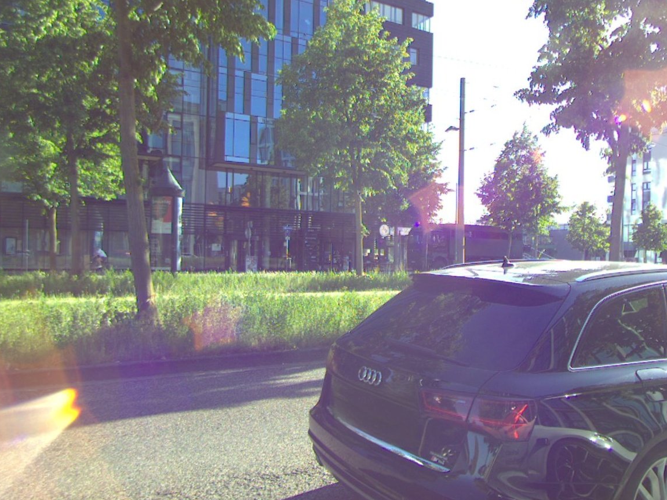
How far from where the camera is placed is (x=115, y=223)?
42033mm

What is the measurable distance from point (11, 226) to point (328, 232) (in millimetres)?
23703

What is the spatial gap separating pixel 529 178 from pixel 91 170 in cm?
2086

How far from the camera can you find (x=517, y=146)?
4094 cm

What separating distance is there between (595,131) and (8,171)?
897 inches

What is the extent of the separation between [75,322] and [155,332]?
94cm

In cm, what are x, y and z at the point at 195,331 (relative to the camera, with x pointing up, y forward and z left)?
(-101, 740, 177)

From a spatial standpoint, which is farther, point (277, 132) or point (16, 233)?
point (16, 233)

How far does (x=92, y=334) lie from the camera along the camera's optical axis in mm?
7024

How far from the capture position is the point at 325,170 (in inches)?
843

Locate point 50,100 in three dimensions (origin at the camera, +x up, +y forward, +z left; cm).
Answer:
(410, 1662, 804)

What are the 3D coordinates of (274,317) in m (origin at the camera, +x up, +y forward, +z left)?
(-0.84, 7.48, 0.76)

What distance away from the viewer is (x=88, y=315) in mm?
7792

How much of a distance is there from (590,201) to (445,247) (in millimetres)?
13776

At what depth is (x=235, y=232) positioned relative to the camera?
149ft

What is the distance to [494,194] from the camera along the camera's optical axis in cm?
4179

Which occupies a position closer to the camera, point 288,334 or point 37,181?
point 288,334

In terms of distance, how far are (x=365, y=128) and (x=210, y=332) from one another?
16740mm

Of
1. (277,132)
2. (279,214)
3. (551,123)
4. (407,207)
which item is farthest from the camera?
(279,214)

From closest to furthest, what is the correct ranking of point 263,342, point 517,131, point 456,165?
point 263,342
point 456,165
point 517,131

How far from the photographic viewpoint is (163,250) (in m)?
27.8

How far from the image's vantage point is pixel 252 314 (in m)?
7.94
